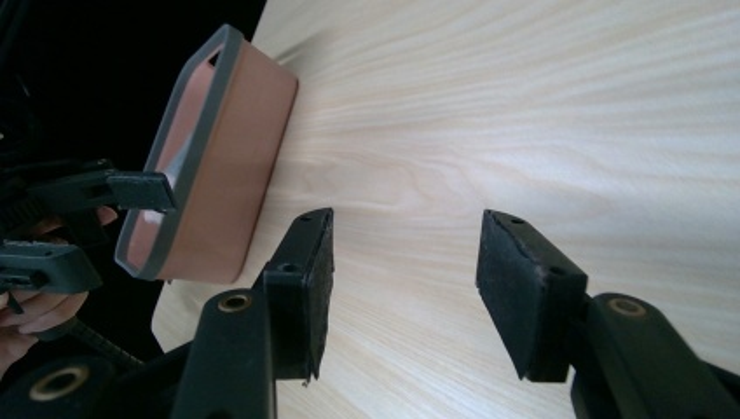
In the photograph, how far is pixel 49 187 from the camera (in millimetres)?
232

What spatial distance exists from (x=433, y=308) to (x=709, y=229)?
0.393 ft

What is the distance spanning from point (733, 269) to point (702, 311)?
1.6 cm

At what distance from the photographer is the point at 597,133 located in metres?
0.167

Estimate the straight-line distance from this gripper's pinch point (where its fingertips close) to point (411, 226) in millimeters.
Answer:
123

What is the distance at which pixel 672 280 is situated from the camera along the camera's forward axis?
13.2cm

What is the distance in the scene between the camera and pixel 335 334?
0.838 feet

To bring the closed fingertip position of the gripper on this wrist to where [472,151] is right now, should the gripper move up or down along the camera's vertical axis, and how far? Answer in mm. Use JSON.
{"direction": "up", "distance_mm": 40}

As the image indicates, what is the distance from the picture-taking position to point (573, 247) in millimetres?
160

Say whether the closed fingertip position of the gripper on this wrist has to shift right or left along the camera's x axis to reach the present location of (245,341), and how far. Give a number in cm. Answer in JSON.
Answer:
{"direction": "left", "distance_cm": 2.7}

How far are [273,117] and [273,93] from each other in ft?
0.085

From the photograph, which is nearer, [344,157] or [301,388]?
[301,388]

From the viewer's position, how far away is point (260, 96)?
0.395 metres

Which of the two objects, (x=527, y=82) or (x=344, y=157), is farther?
(x=344, y=157)

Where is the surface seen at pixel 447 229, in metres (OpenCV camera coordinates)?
(0.044, 0.011, 0.212)

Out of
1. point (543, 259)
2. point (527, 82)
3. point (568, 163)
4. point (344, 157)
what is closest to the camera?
point (543, 259)

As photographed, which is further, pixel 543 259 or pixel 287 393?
pixel 287 393

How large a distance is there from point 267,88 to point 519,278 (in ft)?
1.240

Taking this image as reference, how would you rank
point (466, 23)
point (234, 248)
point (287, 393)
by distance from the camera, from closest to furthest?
point (466, 23) → point (287, 393) → point (234, 248)

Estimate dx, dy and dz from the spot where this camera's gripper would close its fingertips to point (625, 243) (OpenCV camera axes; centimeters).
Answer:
(9.0, 0.7, 3.3)

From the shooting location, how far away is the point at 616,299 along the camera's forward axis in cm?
6.8

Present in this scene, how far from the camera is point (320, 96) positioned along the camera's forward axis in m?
0.383

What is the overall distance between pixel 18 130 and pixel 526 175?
1124 mm

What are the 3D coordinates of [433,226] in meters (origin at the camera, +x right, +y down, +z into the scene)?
(0.037, 0.010, 0.220)

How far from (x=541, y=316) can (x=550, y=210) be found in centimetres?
11.5

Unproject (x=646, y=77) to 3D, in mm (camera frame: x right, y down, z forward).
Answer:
(117, -55, 158)

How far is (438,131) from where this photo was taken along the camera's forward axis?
24.1 centimetres
